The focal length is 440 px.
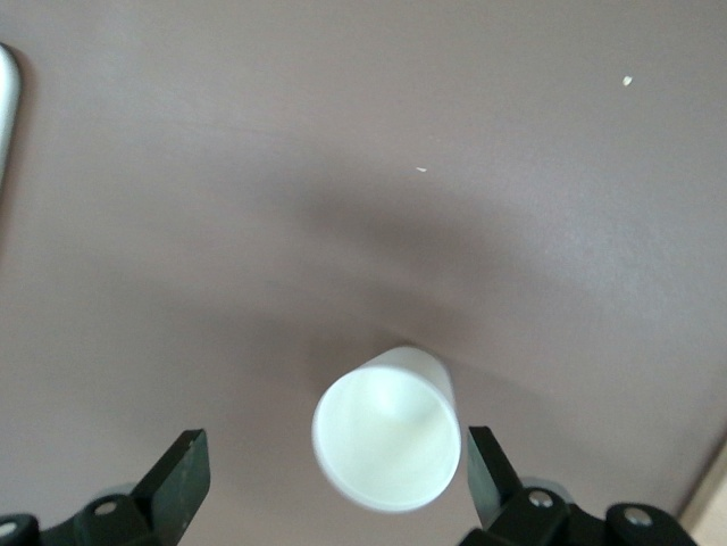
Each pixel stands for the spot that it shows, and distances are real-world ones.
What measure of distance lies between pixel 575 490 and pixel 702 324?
0.420 feet

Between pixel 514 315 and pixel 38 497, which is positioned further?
pixel 38 497

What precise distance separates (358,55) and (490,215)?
0.14 metres

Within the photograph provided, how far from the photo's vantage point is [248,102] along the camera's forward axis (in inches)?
12.33

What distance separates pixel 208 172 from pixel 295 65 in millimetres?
100

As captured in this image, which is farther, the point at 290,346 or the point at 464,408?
the point at 290,346

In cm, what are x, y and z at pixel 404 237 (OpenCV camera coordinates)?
(2.6, -2.5, 29.3)

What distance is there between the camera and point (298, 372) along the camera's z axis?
0.32 metres

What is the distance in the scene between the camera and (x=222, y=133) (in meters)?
0.32

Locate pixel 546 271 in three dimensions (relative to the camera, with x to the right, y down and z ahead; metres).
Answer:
(0.112, -0.002, 0.272)

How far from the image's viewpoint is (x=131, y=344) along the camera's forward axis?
0.36 metres

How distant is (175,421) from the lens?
13.92 inches

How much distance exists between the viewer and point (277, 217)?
316 millimetres

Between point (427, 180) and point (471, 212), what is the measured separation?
3.5 centimetres

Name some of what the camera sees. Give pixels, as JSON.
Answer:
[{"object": "cup", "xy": [386, 439]}]

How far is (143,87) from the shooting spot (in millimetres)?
334

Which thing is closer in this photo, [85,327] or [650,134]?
[650,134]

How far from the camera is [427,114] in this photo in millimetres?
282
